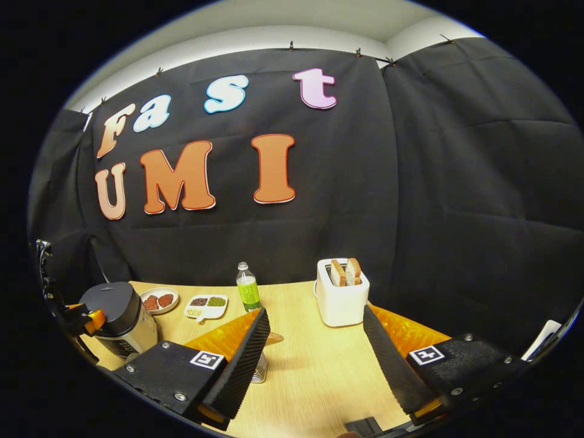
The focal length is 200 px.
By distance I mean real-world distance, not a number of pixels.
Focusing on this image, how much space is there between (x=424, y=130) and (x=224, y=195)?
86.8 cm

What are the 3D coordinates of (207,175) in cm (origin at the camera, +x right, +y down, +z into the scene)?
(-33.4, -19.3, 69.5)

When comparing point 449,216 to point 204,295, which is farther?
point 204,295

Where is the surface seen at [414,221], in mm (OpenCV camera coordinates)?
(504, 10, 687)

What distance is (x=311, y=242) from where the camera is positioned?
78.4 centimetres

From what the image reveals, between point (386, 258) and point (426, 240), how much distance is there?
243mm

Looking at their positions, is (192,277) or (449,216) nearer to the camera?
(449,216)

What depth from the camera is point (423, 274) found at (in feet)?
2.07

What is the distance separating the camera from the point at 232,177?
709 mm

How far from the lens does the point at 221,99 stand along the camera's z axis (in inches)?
25.07

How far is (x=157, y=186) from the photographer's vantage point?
68.1 cm

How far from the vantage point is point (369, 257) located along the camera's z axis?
81.6 cm

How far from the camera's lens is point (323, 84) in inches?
26.47

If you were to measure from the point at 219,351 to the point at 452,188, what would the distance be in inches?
30.24

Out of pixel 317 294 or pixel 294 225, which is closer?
pixel 317 294

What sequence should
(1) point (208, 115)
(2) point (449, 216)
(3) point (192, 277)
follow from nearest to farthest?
(2) point (449, 216) → (1) point (208, 115) → (3) point (192, 277)

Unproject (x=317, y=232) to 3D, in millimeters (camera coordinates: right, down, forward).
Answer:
(102, 63, 778)

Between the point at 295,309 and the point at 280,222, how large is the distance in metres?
0.38

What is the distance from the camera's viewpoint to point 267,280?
2.633ft

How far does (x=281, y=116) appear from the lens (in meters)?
0.69

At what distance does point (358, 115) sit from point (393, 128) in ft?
0.61

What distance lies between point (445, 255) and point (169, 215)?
111.6cm

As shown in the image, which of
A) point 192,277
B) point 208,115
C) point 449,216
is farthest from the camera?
point 192,277
